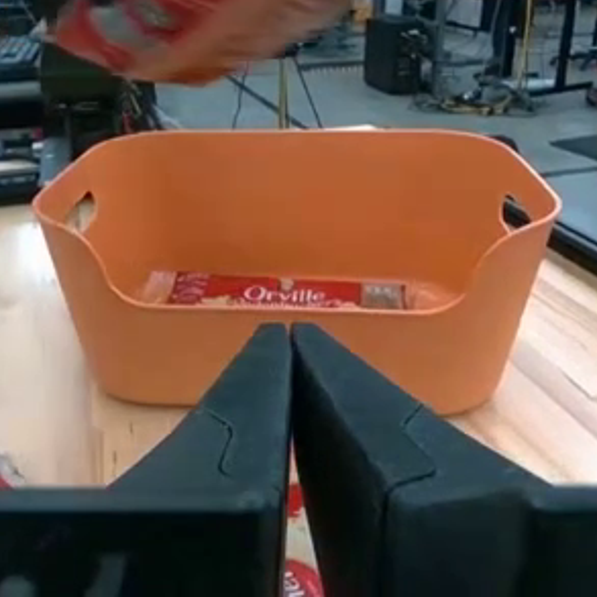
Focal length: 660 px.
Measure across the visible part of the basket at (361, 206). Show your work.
True span ≈ 24.5 cm
Edges: (54, 258), (534, 276)
Span in the image = sqrt((534 - 54)^2 + (276 - 258)^2) = 480 px
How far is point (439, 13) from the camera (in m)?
3.71
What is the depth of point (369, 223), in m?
0.48
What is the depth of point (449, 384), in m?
0.35
